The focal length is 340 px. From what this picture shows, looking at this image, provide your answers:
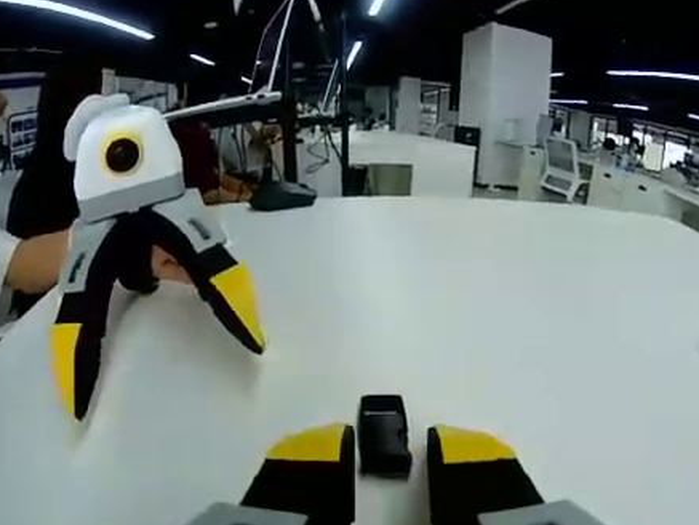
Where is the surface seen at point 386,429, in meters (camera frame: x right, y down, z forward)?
(0.012, 0.062, 0.114)

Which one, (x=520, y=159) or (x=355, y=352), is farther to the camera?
(x=520, y=159)

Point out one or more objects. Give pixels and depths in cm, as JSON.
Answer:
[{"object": "small black plastic buckle", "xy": [384, 434], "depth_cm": 11.3}, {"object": "white table", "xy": [555, 317], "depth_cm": 20.9}]

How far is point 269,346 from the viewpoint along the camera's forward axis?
193mm

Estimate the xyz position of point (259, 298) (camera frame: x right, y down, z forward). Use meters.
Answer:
(-0.068, 0.026, 0.247)

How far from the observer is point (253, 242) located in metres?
0.355

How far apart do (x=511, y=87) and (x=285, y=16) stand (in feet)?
14.292

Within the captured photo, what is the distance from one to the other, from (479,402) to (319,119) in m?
1.477

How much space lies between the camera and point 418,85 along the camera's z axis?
5.078m

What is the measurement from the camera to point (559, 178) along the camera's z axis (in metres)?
2.558

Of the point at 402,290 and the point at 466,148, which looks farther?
the point at 466,148

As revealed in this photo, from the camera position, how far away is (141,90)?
4.016 m

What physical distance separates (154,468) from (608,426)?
215 mm

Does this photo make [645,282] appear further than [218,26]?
No

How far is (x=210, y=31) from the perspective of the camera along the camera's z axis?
4005 mm

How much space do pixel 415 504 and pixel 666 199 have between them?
8.728 feet

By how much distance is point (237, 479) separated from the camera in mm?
110

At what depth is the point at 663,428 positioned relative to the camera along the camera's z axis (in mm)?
100
